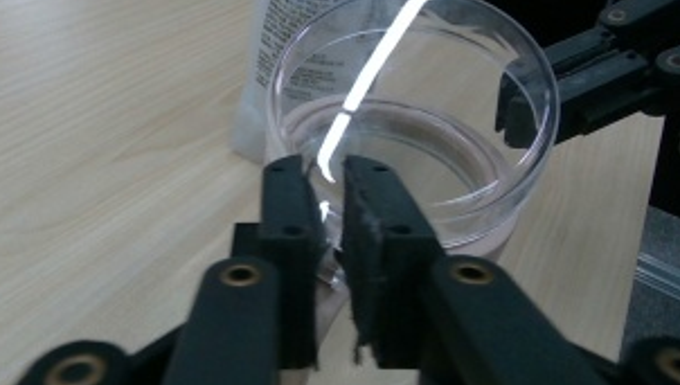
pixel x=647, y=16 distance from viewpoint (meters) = 0.17
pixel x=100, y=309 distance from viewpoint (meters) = 0.20
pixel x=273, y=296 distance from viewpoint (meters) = 0.07
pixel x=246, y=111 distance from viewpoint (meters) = 0.27
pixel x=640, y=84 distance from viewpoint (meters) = 0.16
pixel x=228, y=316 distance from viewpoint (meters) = 0.06
